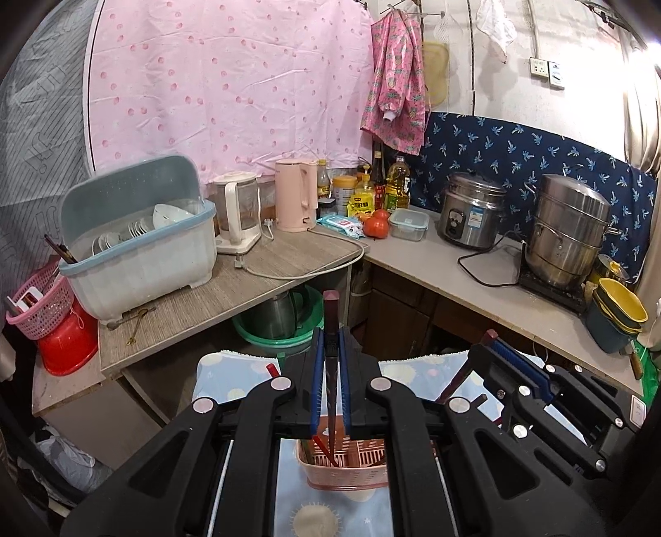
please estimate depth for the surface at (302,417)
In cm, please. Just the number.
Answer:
7
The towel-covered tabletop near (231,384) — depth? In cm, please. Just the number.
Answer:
39
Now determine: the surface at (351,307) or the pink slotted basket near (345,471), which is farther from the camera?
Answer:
surface at (351,307)
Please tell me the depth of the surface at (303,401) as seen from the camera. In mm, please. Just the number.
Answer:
74
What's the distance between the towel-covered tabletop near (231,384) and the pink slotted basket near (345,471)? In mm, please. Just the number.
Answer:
277
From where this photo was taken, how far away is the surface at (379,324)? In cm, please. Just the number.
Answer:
106
